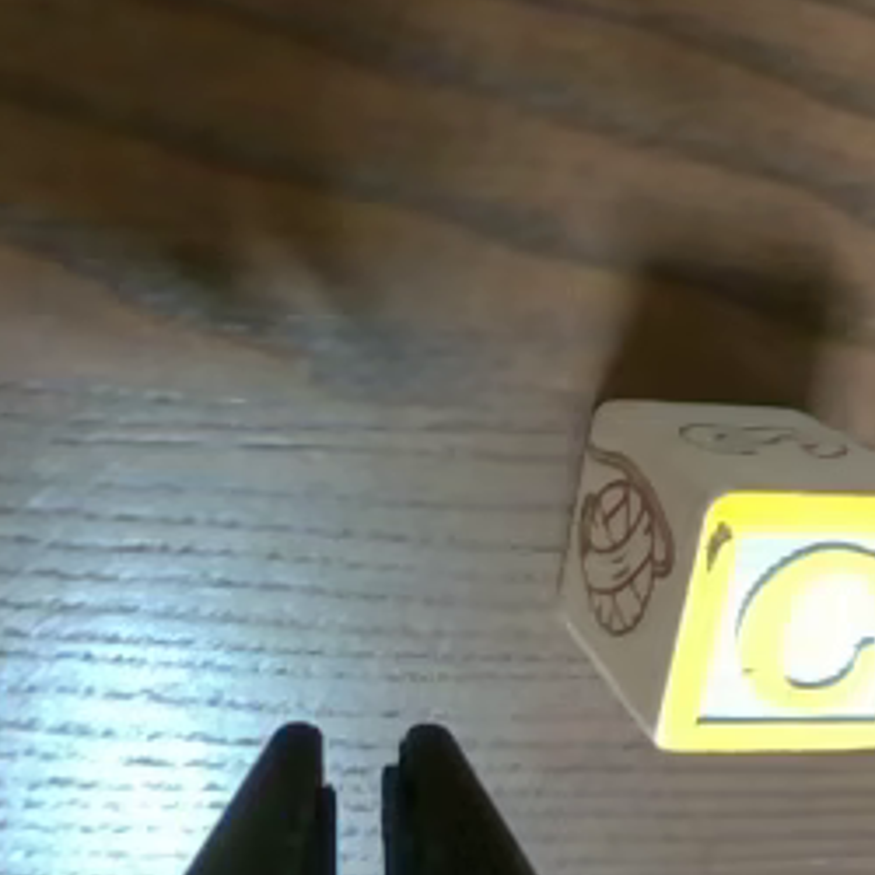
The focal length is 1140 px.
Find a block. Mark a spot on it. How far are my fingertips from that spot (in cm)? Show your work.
Where the fingertips would meet: pixel (340, 789), depth ≈ 9.5 cm
Block: pixel (757, 547), depth ≈ 11.5 cm
Ahead = object depth − fingertip depth = 11.5 − 9.5 = 2.0 cm
Right of the fingertips ≈ 4.2 cm
Down from the fingertips ≈ -1.7 cm
Distance = √(ahead² + right² + down²) = √(2.0² + 4.2² + (-1.7)²) = 5.0 cm
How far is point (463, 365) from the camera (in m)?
0.135
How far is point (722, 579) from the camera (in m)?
0.115
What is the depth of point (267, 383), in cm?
13.1
